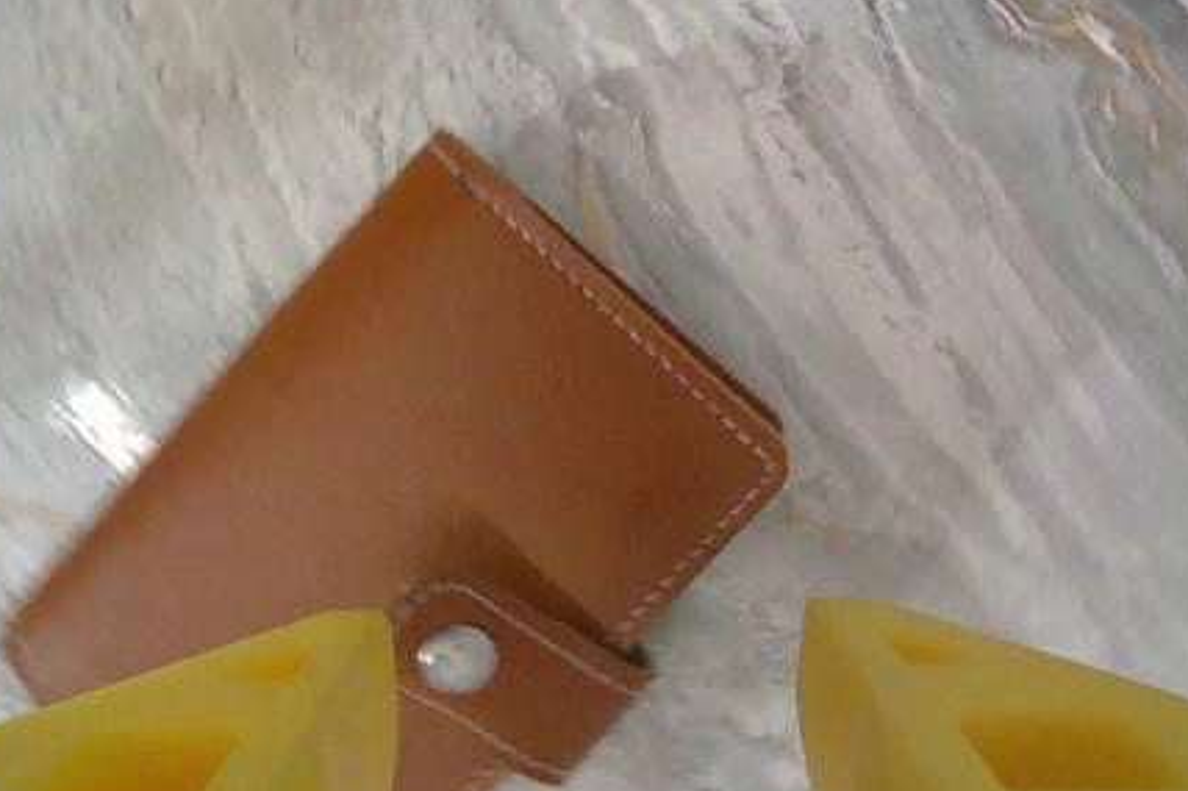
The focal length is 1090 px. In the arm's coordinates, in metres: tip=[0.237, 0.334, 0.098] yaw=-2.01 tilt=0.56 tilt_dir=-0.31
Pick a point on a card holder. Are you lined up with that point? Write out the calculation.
Card holder: at (445, 439)
Going straight down, the gripper lands at: (631, 546)
Error right in the picture ≈ -0.026 m
Error up in the picture ≈ 0.015 m
Picture right, in the arm's axes = (cos(yaw), sin(yaw)) = (cos(-2.01), sin(-2.01)) = (-0.425, -0.905)
Picture up, in the arm's axes = (-sin(yaw), cos(yaw)) = (0.905, -0.425)
Move = error right × picture right + error up × picture up = -0.026 × (-0.425, -0.905) + 0.015 × (0.905, -0.425) = (0.025, 0.017) m
Goal = tip + move = (0.237, 0.334) + (0.025, 0.017) = (0.262, 0.351) m
Length of the move = √(0.025² + 0.017²) = 0.030 m
Lined up (within 0.02 m)? 0.030 ≥ 0.02, so no
